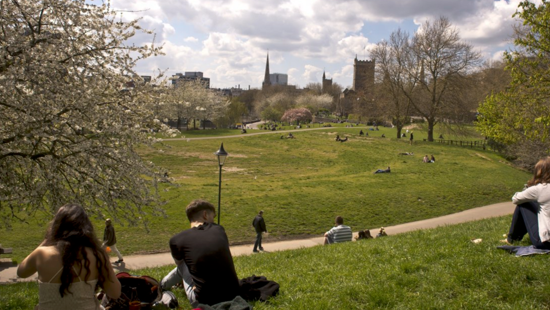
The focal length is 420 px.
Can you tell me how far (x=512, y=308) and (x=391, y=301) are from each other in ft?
3.85

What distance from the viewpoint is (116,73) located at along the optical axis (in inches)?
412

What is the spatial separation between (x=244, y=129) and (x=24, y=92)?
52.5 metres

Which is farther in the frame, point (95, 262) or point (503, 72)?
point (503, 72)

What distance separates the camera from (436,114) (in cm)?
4900

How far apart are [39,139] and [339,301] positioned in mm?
7376

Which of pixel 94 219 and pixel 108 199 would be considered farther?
pixel 94 219

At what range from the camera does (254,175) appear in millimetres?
30386

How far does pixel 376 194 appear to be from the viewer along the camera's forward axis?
23356 mm

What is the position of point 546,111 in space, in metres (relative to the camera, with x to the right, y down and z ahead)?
(8.20, -1.33, 12.16)

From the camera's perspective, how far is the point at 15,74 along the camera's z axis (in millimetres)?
8243

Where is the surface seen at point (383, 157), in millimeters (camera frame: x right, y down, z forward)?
(10061, 231, 38185)

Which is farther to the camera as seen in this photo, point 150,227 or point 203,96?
point 203,96

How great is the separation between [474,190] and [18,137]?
79.8 feet

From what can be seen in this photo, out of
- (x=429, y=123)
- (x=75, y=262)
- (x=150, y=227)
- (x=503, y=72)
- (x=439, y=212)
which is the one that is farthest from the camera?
(x=429, y=123)

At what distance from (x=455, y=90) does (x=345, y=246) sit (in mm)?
45566

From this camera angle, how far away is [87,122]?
30.9 ft

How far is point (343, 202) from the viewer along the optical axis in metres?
21.3

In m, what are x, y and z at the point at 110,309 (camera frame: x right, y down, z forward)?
(-1.84, 1.73, 4.72)

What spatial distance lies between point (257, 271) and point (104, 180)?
501 centimetres

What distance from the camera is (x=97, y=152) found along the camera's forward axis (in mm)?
9386

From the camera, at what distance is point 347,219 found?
19.2 metres

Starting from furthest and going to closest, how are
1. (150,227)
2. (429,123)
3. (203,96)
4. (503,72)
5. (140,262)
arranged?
(203,96) > (429,123) > (503,72) > (150,227) > (140,262)
